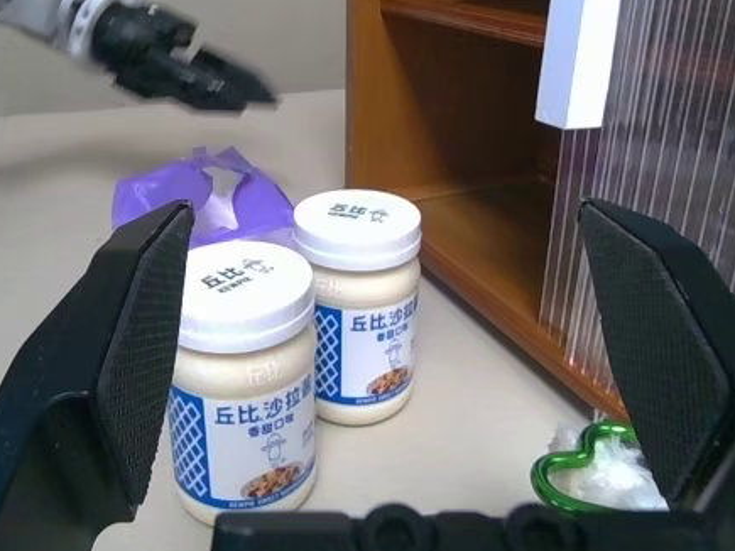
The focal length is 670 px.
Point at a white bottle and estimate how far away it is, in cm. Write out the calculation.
Position in the image: (359, 235)
Edges: (357, 190), (357, 425)
Span in the image = 425 - 190 = 235 px
Real span ≈ 10.0 cm
Depth = focal length * real span / span in the image = 670 * 10.0 / 235 = 28.5 cm
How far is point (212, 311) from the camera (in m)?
0.210
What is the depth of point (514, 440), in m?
0.277
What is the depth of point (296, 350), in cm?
22.3
